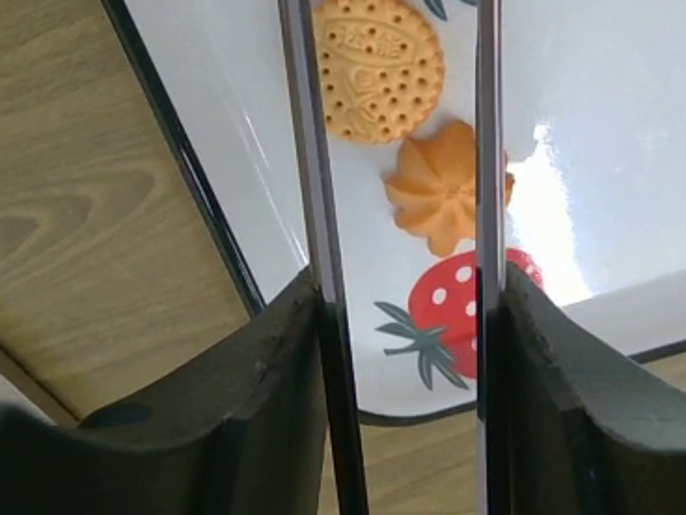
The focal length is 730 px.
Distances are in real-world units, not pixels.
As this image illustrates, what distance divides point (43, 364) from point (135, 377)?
0.121ft

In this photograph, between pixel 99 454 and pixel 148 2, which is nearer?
pixel 99 454

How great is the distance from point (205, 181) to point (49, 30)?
0.243ft

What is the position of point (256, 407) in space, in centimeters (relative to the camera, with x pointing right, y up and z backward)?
(-0.9, -1.6, -8.4)

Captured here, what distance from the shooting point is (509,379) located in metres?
0.120

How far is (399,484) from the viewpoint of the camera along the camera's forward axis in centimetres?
30.1

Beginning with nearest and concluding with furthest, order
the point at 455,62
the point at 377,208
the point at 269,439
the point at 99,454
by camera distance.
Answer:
the point at 99,454 < the point at 269,439 < the point at 455,62 < the point at 377,208

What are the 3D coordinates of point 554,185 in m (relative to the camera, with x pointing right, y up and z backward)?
(0.071, 0.024, -0.238)

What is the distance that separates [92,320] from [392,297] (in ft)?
0.385

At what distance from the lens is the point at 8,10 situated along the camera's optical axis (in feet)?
0.815

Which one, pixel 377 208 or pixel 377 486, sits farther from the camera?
pixel 377 486

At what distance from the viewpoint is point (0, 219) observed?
0.923ft

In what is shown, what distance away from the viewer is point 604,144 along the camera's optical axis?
0.230 m

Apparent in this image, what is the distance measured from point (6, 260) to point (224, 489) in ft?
0.803

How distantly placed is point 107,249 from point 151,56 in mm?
81

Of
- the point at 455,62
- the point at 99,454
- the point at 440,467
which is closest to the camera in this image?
the point at 99,454

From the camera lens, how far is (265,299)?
0.258 metres

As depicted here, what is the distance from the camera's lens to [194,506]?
64 millimetres

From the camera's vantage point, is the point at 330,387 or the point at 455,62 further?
the point at 455,62

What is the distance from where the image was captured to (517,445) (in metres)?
0.118

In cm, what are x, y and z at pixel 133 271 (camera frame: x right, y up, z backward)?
(-7.7, -0.5, -28.1)

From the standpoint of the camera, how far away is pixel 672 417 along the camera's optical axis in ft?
0.236

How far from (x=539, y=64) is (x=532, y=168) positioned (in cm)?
3.5
